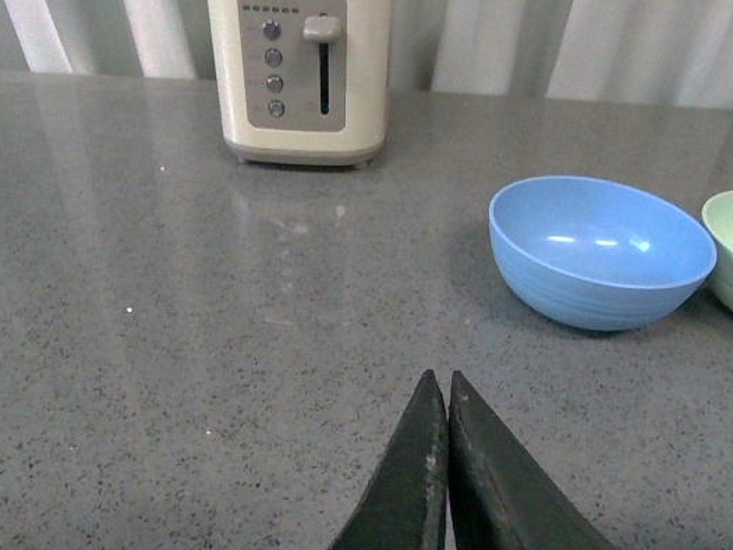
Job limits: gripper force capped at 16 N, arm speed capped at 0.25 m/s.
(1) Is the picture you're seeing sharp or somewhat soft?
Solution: The picture is somewhat soft and a little grainy, though the main objects are still easy to make out.
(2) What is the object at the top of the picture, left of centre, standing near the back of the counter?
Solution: A cream toaster
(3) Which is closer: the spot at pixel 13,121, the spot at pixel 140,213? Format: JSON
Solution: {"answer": "spot at pixel 140,213"}
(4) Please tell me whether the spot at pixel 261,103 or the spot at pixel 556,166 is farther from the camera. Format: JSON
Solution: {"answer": "spot at pixel 556,166"}
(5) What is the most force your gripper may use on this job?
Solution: My gripper may use at most 16 N of force.
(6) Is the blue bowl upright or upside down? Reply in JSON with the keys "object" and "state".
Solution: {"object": "blue bowl", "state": "upright"}
